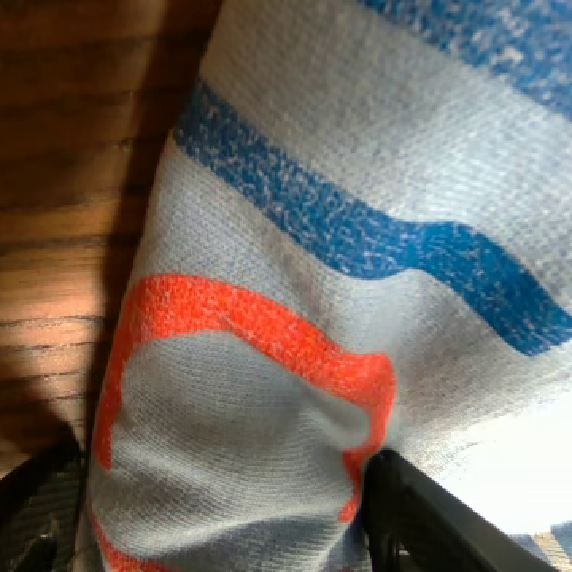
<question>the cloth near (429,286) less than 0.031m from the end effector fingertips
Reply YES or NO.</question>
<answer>NO.</answer>
